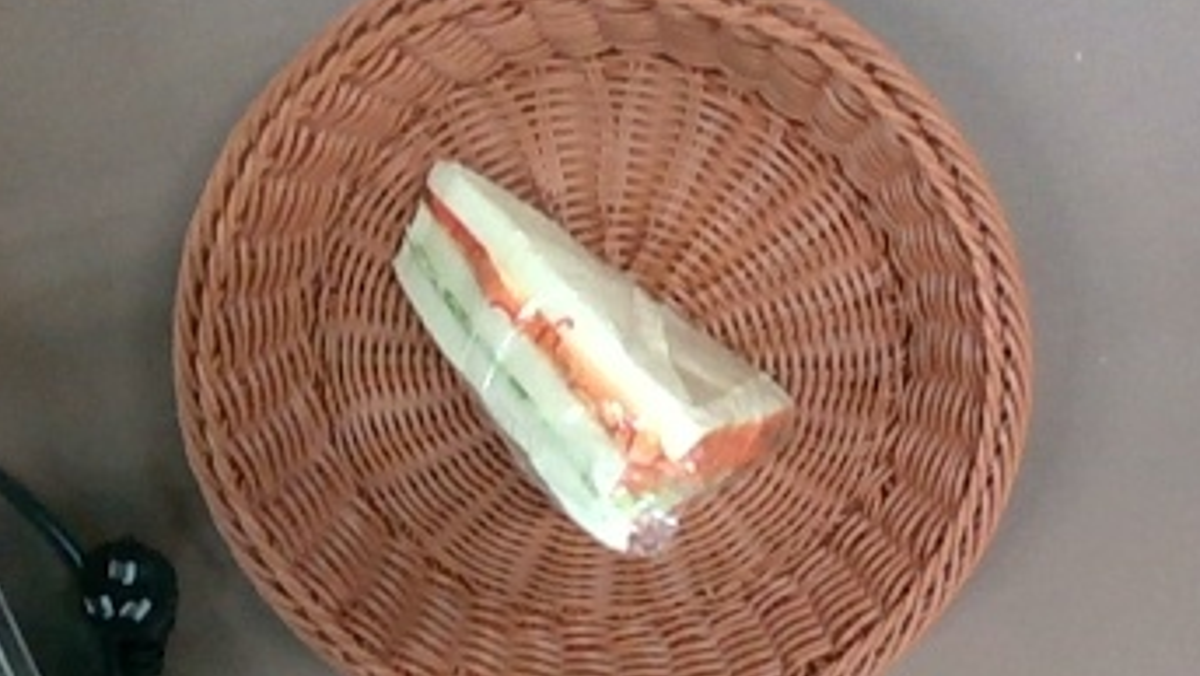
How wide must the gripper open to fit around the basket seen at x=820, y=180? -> The basket seen at x=820, y=180: about 28.6 centimeters.
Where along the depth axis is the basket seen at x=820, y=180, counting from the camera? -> Close to 47.3 centimeters.
